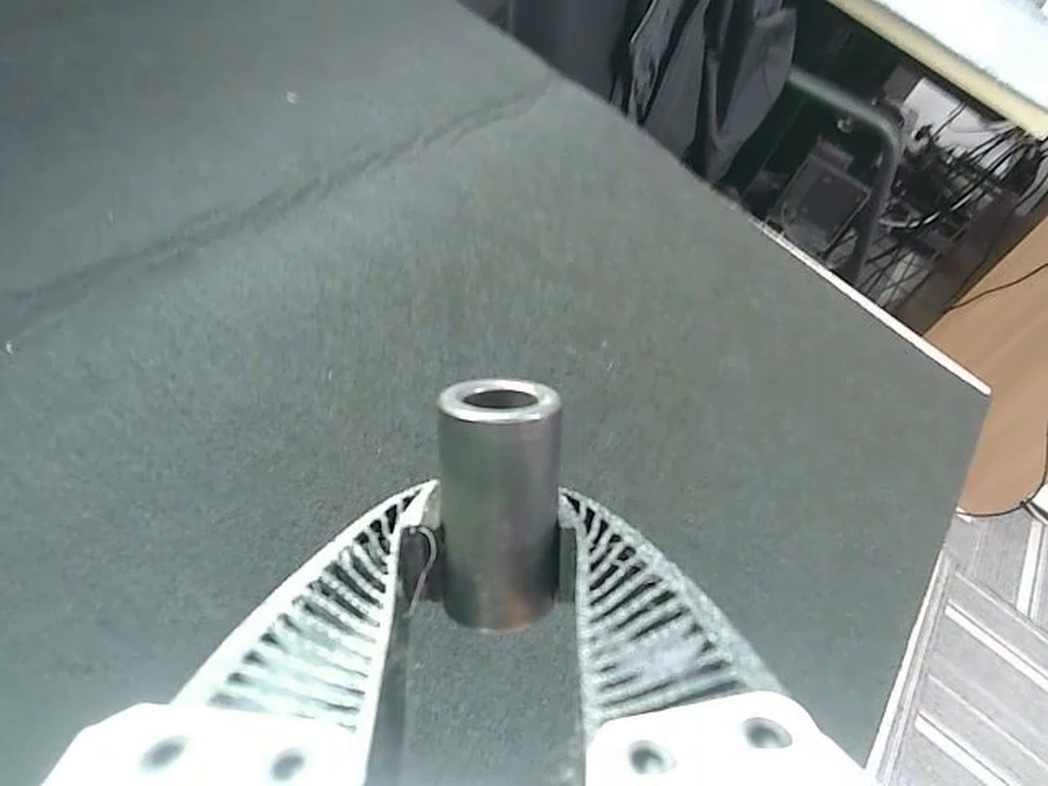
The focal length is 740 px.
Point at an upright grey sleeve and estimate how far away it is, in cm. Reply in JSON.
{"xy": [498, 442], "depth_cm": 11.4}
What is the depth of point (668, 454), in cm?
30.5
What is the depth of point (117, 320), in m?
0.260
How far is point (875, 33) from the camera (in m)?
0.716
